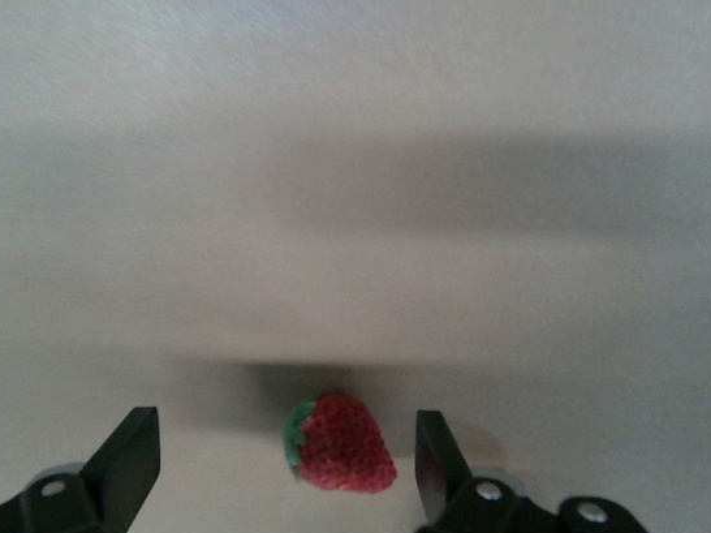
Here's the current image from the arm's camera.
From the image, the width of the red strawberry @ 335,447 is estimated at 3 cm.
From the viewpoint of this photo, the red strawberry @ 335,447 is 16 cm away.
